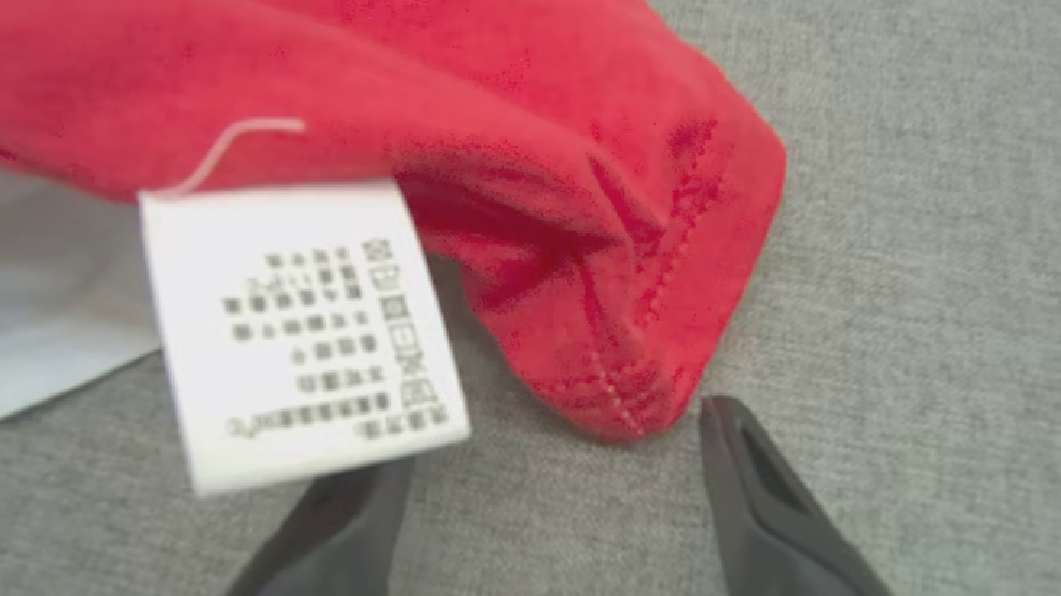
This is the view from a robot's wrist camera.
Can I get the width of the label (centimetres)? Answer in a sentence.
The label has a width of 2.6 centimeters.
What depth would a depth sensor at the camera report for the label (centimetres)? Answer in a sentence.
The camera sees the label at a depth of 6.8 centimeters.
